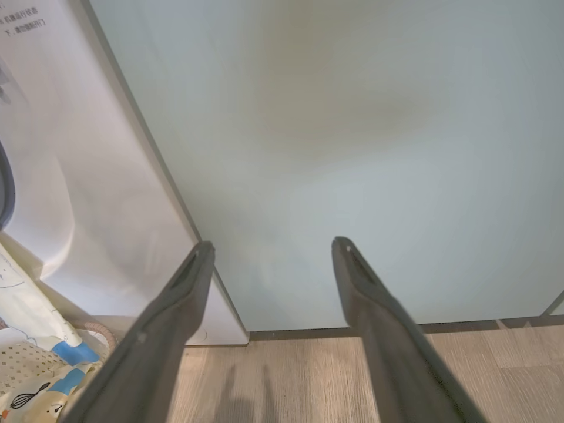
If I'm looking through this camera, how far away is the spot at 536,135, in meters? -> 0.209 m
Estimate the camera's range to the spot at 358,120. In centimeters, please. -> 20.2 cm
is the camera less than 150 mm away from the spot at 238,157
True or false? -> false
